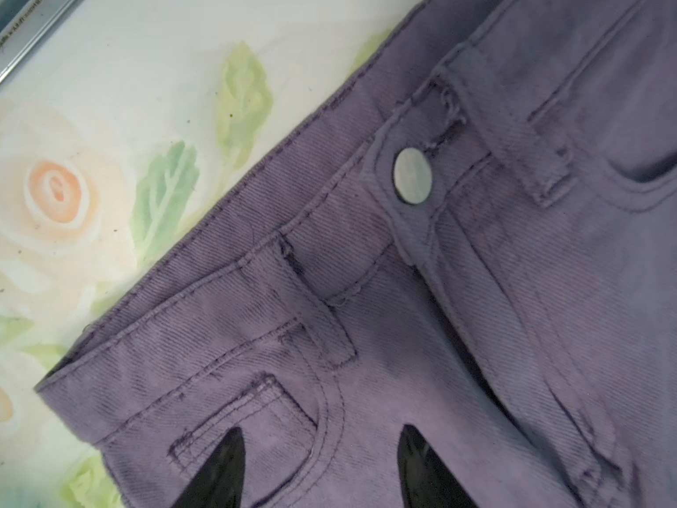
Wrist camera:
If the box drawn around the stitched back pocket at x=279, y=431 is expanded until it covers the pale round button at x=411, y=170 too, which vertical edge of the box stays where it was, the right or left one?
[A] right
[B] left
B
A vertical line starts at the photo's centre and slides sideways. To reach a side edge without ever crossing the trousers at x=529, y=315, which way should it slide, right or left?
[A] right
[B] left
B
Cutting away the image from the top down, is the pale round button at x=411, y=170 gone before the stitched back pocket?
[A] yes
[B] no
A
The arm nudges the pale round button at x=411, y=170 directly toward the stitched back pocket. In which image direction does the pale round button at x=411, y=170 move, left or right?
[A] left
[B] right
A
